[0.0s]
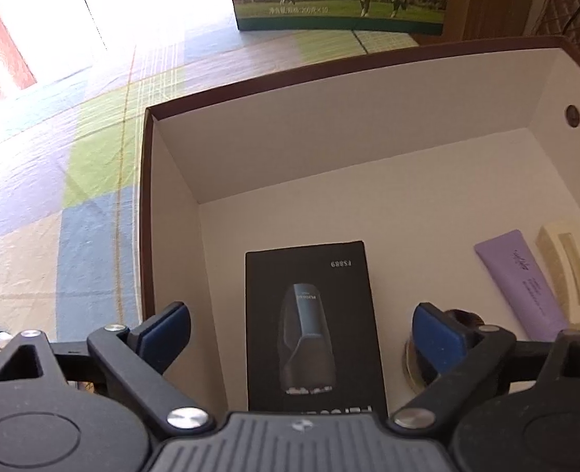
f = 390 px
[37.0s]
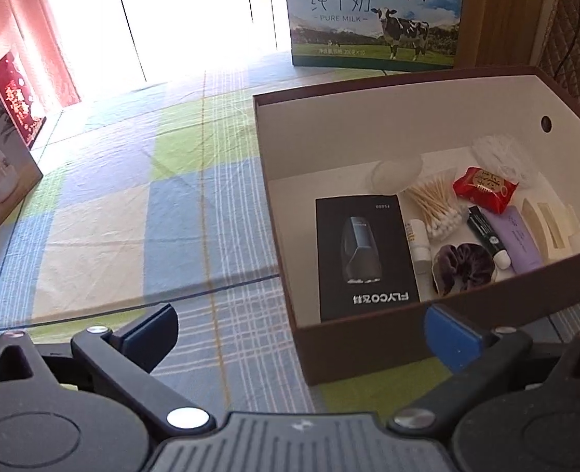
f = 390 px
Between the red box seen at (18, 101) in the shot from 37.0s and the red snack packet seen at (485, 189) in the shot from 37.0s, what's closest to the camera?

The red snack packet.

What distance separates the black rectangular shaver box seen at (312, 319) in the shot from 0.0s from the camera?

21.4 cm.

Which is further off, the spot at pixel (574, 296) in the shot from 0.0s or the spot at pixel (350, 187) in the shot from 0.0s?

The spot at pixel (350, 187) in the shot from 0.0s.

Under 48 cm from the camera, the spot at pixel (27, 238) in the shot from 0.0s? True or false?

True.

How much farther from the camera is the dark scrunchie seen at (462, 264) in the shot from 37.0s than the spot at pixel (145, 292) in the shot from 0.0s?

13.3 cm.

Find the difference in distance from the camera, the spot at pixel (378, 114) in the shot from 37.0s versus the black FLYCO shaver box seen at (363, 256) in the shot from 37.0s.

7.0 cm.

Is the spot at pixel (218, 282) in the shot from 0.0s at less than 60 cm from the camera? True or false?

True.

